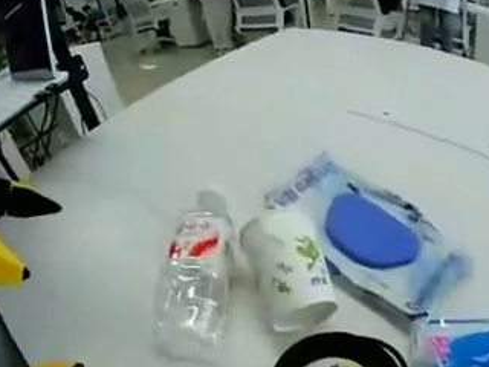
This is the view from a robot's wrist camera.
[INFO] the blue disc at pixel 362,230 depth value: 12 inches
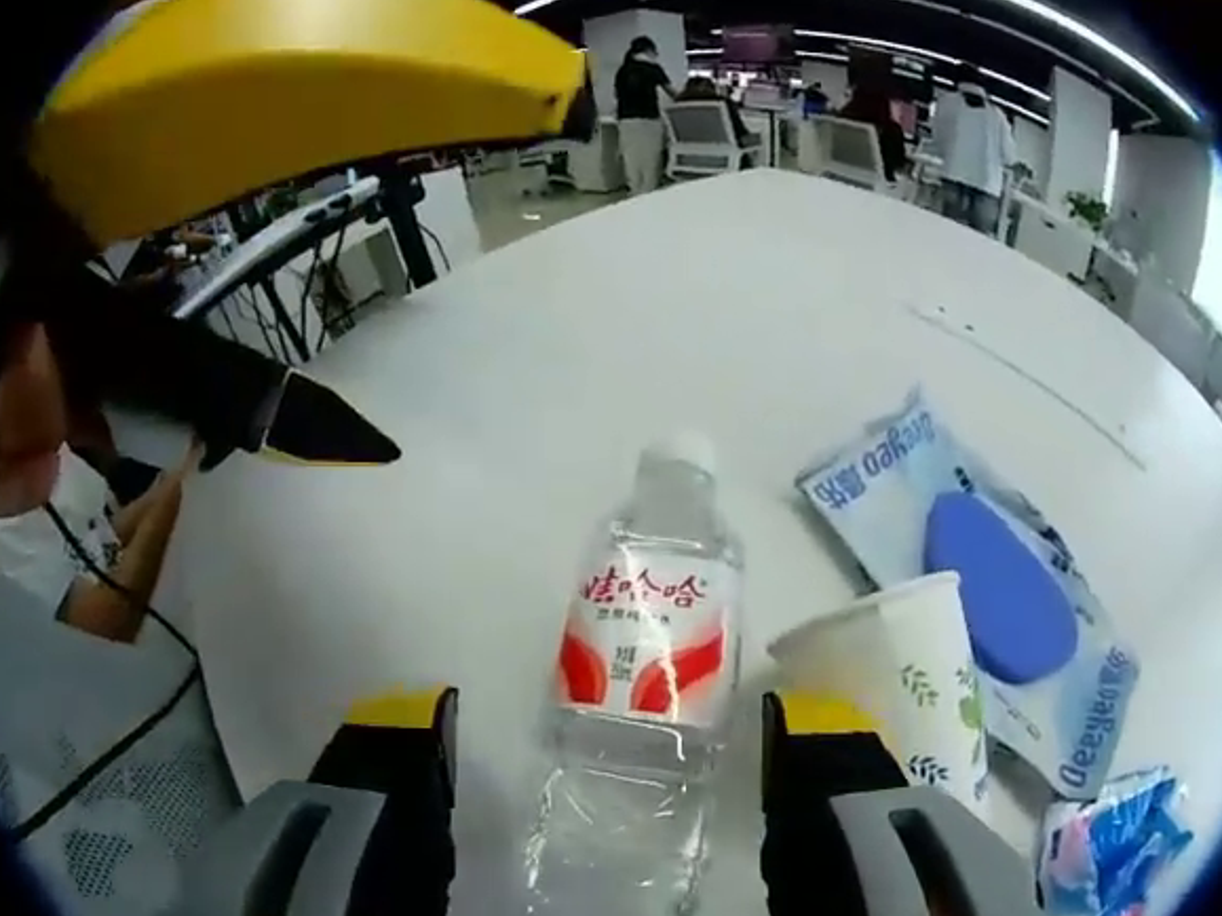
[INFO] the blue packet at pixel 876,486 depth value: 7 inches
